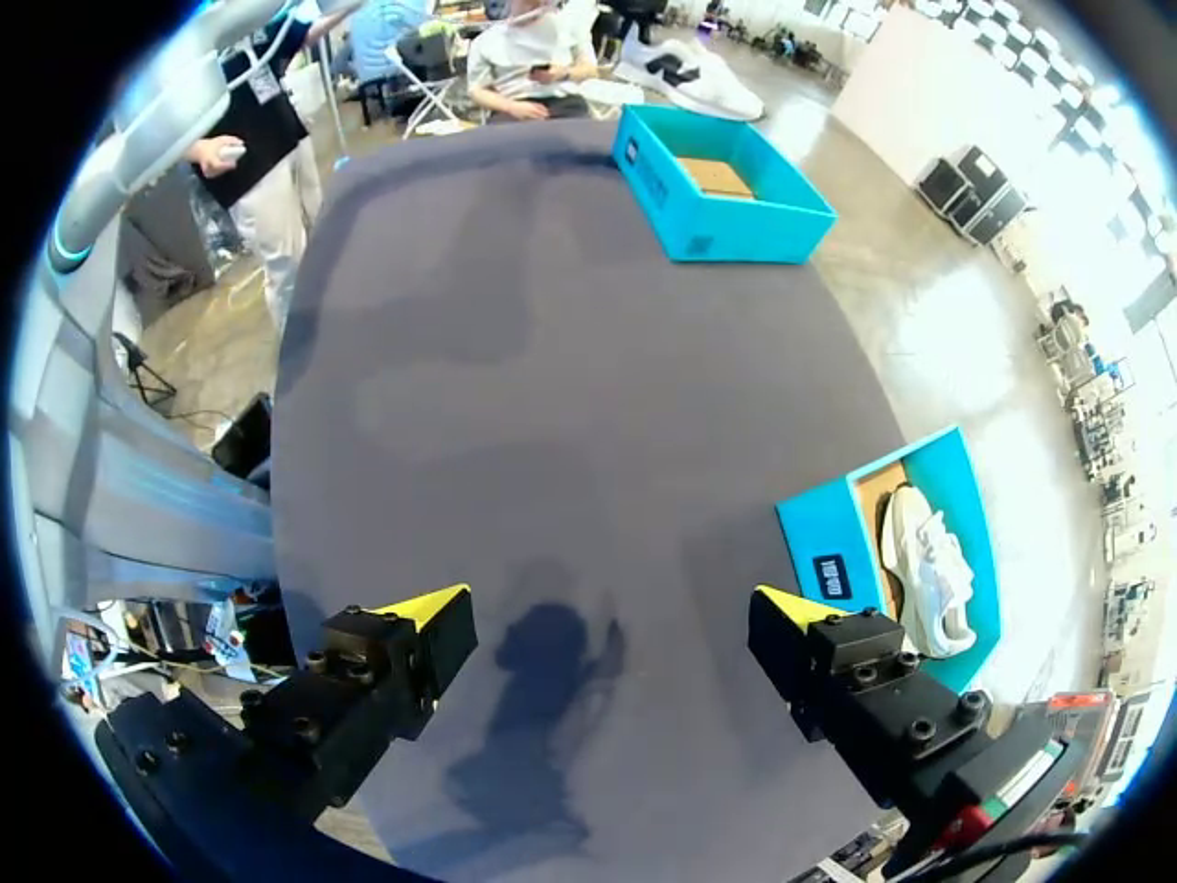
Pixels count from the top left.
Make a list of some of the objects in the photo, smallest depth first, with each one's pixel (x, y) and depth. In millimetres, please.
- blue shoe box: [832, 541]; 372 mm
- blue shoe box: [788, 217]; 504 mm

